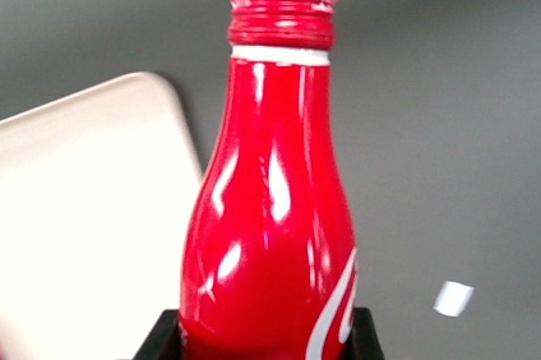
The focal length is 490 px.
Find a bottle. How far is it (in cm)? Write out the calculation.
Pixel: (268, 262)
Edges: (190, 221), (351, 221)
Apparent size = 351 - 190 = 161 px
Real size ~ 4.1 cm
Distance = focal length * real size / apparent size = 490 * 4.1 / 161 = 12.5 cm
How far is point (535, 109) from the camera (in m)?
0.389
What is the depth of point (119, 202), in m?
0.455
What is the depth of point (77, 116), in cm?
45.4
